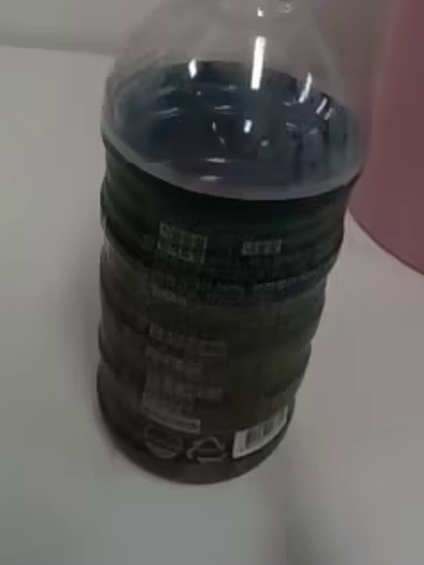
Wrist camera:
measured depth of the bottle located at x=228, y=167: 6.1 inches
point-to-point distance the bottle located at x=228, y=167–pixel x=154, y=474: 4.8 inches
estimated 3D distance, pixel x=373, y=494 to pixel x=283, y=351: 2.9 inches
